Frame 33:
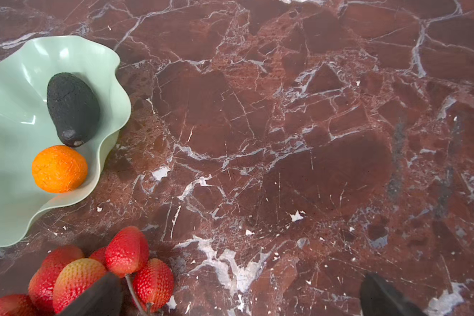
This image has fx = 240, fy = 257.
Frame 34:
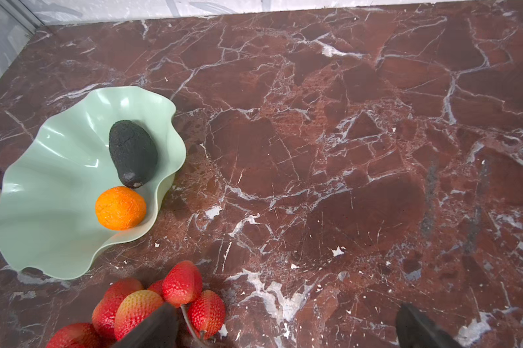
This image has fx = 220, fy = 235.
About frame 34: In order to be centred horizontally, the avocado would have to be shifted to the right.
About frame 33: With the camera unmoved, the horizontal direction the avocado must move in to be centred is right.
